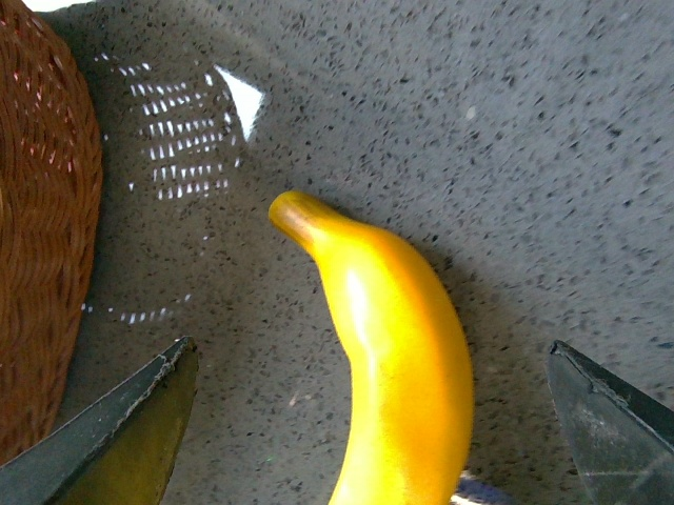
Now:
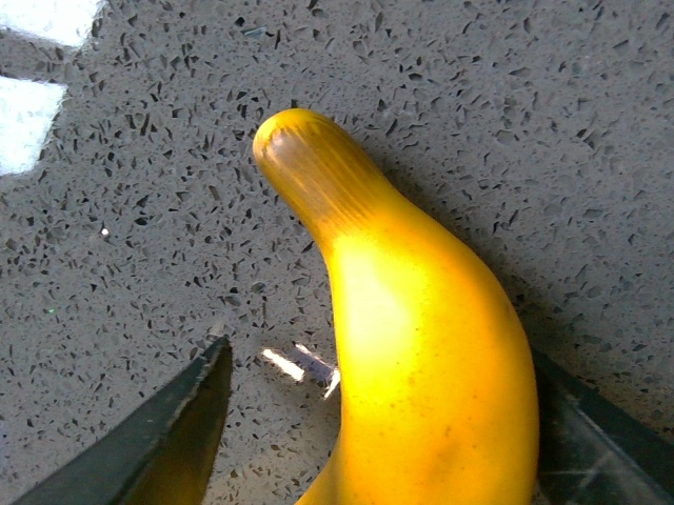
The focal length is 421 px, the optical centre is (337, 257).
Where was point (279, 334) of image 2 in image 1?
out of view
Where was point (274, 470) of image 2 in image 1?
out of view
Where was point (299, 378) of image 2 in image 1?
out of view
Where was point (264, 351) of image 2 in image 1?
out of view
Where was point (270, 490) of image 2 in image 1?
out of view
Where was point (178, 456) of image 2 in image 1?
on the gripper
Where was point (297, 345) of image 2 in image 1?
out of view
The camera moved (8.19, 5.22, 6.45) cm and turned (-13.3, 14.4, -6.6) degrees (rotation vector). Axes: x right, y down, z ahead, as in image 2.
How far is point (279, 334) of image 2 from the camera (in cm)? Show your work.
Match in image 1: out of view, so can't triangulate
Depth by eye: about 10.7 cm
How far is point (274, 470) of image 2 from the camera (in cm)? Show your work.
Match in image 1: out of view, so can't triangulate
Depth by eye: about 12.0 cm
